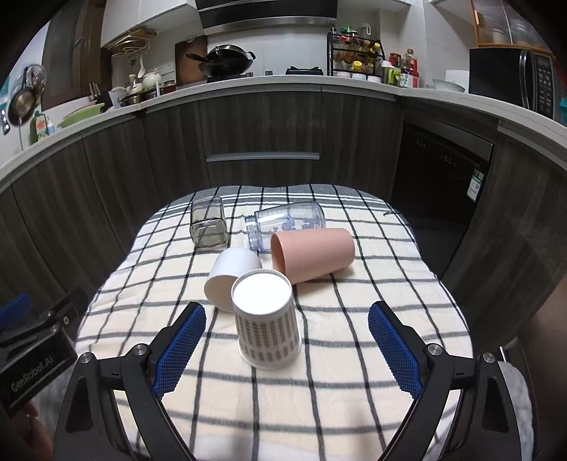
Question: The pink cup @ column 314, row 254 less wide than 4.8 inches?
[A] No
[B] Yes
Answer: [B] Yes

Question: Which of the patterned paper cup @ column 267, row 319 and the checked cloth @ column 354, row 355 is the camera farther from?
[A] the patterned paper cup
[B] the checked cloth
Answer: [B] the checked cloth

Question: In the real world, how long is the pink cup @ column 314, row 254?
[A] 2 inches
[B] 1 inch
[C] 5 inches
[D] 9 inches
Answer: [C] 5 inches

